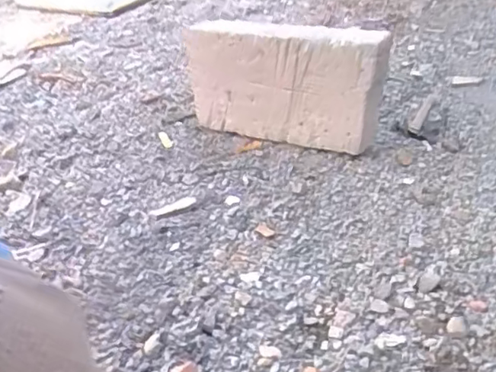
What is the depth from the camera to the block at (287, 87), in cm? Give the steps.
Opposite edges: (187, 69), (383, 90)
Physical span parallel to the image plane ≈ 33.6 cm
Span in the image = √((383 − 187)² + (90 − 69)²) = 197 px
Focal length ≈ 570 px
Depth = focal length × physical span / span in the image = 570 × 33.6 / 197 = 97.2 cm
